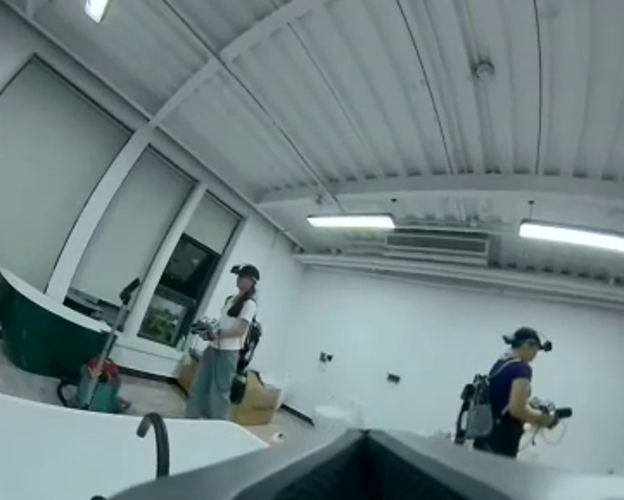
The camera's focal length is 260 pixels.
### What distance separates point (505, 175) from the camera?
68.2 inches

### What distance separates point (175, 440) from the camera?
32.9 inches

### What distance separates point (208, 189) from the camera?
135.0 inches

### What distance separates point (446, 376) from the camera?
98.8 inches

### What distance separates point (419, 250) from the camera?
113.7 inches

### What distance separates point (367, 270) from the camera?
153.3 inches

